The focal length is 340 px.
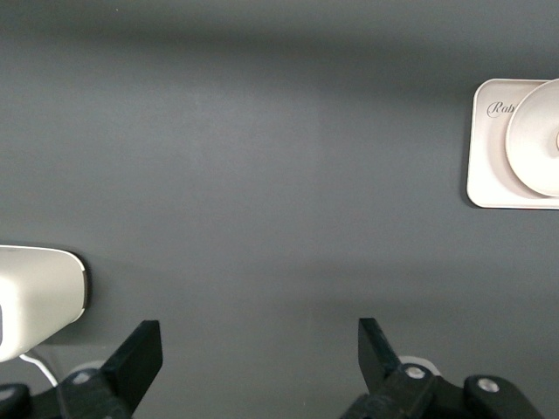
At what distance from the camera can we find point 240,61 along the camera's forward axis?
22.67 inches

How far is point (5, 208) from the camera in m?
0.596

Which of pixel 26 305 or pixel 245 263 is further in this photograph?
pixel 245 263

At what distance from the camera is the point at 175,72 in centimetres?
57.7

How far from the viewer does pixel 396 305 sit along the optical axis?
0.620m

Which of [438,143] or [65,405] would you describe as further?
[438,143]

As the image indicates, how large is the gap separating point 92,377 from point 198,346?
55.9 centimetres

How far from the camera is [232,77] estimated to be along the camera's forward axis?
22.77 inches

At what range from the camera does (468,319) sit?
62.3 cm

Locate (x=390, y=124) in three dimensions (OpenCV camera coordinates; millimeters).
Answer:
(189, -155, 589)

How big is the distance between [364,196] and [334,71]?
0.223 metres

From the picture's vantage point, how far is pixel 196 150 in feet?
1.936

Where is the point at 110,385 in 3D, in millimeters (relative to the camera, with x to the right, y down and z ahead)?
(-57, 57, 112)

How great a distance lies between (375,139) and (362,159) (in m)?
0.041

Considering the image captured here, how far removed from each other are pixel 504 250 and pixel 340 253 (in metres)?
0.301

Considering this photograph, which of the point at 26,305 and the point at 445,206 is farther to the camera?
the point at 445,206

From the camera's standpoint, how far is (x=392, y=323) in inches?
24.52

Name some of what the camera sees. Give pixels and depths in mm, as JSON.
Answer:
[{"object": "tray", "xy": [489, 175], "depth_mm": 597}]
